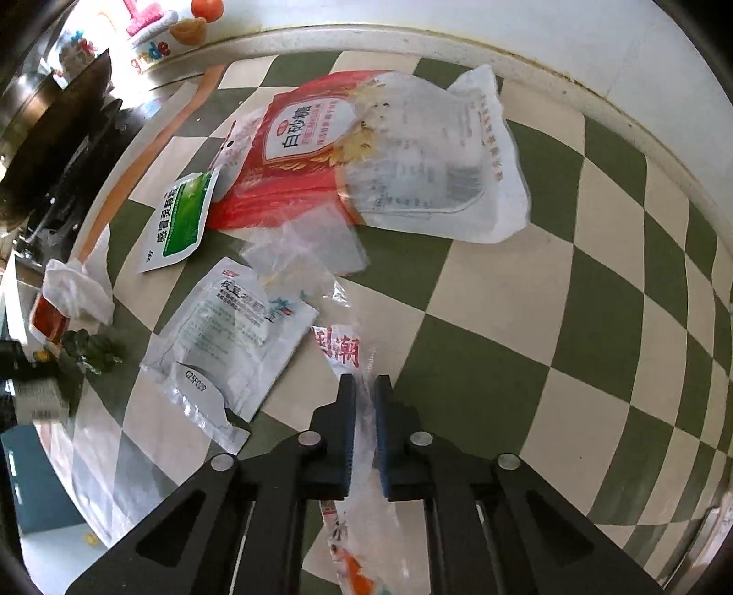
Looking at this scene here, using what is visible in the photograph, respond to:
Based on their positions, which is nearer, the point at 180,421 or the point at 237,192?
the point at 180,421

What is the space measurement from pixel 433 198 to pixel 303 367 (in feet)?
0.36

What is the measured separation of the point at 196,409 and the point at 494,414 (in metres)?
0.16

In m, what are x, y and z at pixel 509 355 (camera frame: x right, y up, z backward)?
(0.073, -0.023, -0.126)

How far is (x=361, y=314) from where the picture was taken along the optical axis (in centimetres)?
13.8

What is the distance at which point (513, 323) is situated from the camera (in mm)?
129

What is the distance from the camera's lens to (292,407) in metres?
0.13

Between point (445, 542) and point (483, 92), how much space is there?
0.23 metres

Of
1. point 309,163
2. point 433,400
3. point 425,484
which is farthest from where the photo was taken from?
point 309,163

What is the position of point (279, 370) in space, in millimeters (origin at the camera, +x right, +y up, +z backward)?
(-41, -31, -134)

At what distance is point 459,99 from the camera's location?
0.486 ft

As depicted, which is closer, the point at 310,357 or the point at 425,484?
the point at 425,484

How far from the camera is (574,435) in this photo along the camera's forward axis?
11.0cm

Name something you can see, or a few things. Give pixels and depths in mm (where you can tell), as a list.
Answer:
- colourful decorated container (151, 27)
- green-and-cream checkered cloth (526, 330): 127 mm

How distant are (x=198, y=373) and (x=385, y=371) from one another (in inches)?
4.08

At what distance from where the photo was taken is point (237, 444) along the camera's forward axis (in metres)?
0.13

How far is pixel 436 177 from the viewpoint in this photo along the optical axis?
14.0 cm

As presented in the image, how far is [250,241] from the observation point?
0.16 metres
